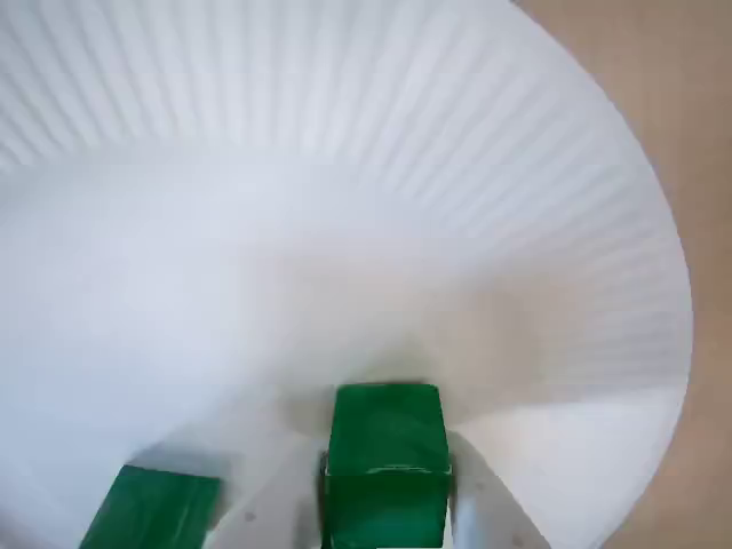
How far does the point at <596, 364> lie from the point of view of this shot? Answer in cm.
It's roughly 9.0 centimeters from the lens.
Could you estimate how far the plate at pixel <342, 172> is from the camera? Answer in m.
Estimated at 0.073 meters.
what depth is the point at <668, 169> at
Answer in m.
It's about 0.080 meters away.
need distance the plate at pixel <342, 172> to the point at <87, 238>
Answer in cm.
Somewhere around 4.8 centimeters.
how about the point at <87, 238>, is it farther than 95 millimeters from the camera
no
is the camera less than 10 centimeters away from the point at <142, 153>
yes
